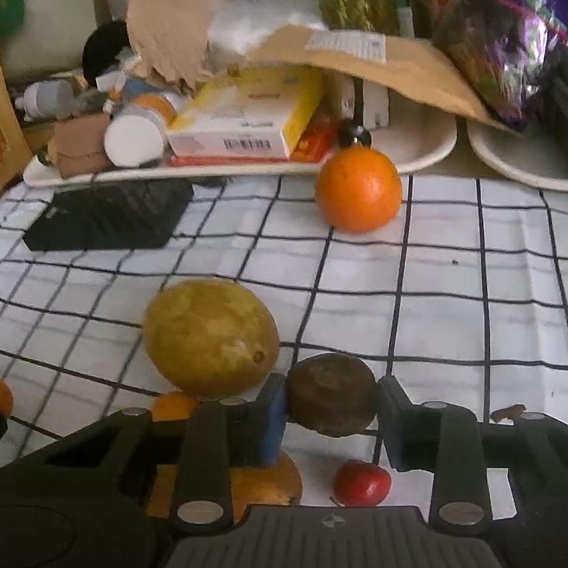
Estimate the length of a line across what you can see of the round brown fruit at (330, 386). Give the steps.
True size ~ 2.6 cm
Edges: (329, 353), (333, 437)
Size in pixels = sqrt((333 - 329)**2 + (437 - 353)**2) = 84 px
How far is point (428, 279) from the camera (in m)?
0.24
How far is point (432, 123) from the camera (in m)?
0.33
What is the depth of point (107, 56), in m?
0.68
